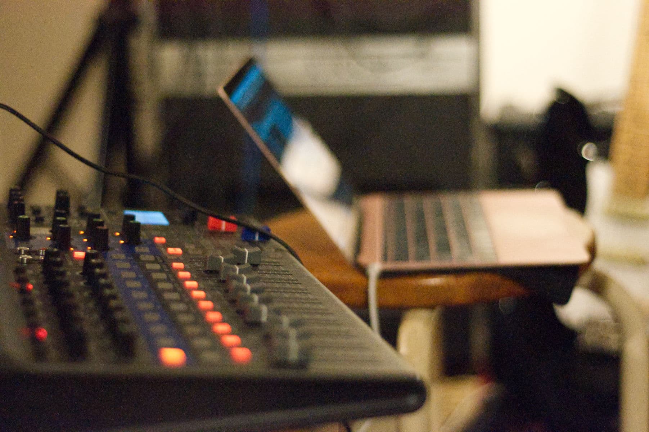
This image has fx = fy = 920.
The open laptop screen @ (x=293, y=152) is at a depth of 85.9 centimeters.
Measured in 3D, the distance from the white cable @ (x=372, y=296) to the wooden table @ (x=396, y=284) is 2.5 centimeters.
